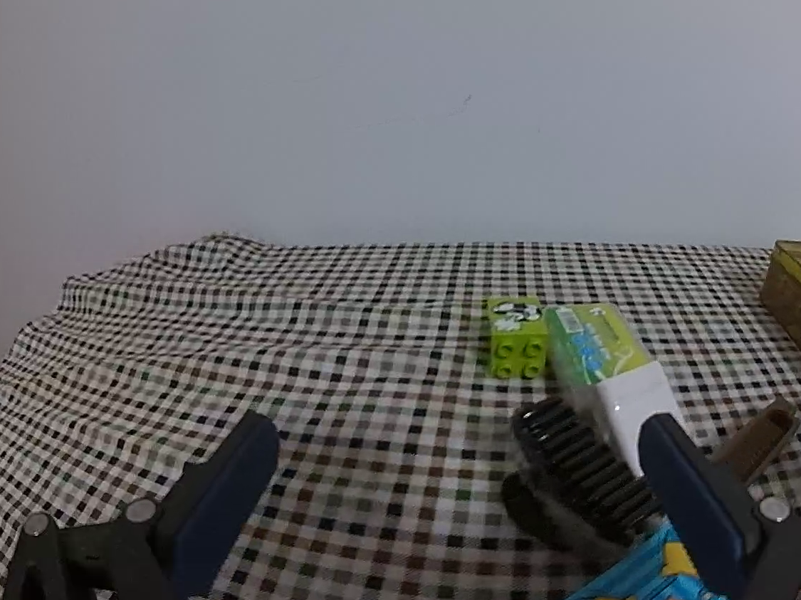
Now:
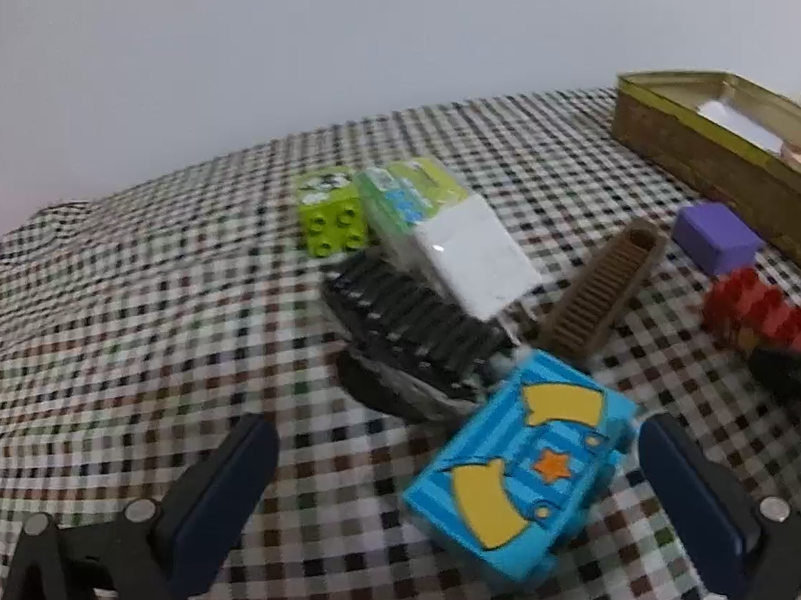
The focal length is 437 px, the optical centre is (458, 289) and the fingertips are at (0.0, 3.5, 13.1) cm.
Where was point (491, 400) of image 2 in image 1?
[639, 549]
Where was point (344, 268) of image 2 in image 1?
[536, 409]
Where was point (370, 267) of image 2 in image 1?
[559, 414]
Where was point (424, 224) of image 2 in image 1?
[607, 381]
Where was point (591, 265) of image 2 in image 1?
[735, 437]
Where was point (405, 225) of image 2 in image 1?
[585, 372]
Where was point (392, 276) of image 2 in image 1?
[576, 424]
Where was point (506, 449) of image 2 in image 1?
[640, 591]
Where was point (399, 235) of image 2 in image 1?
[579, 381]
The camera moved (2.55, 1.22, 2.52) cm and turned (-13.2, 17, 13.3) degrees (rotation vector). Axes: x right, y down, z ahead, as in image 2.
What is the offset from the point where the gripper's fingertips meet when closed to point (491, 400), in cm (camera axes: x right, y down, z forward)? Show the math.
Match in image 1: (639, 549)
Lens distortion: too large to triangulate
Estimated depth ≈ 11.9 cm
Right of the camera = (x - centre x) * depth / focal length = (491 - 458) * 11.9 / 437 = 0.9 cm
Down from the camera = (y - centre y) * depth / focal length = (400 - 289) * 11.9 / 437 = 3.0 cm
From the fingertips = (right, down, depth) - fingertips = (0.9, 3.0, 11.9) - (0.0, 3.5, 13.1) = (0.9, -0.5, -1.2) cm
Is that point where the fingertips would close? yes
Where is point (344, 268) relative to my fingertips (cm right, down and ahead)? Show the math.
Match in image 1: (536, 409)
Lens distortion: too large to triangulate
Estimated depth ≈ 14.6 cm
Right of the camera = (x - centre x) * depth / focal length = (344 - 458) * 14.6 / 437 = -3.8 cm
Down from the camera = (y - centre y) * depth / focal length = (268 - 289) * 14.6 / 437 = -0.7 cm
From the fingertips = (right, down, depth) - fingertips = (-3.8, -0.7, 14.6) - (0.0, 3.5, 13.1) = (-3.8, -4.2, 1.5) cm
Is that point where the fingertips would close? no
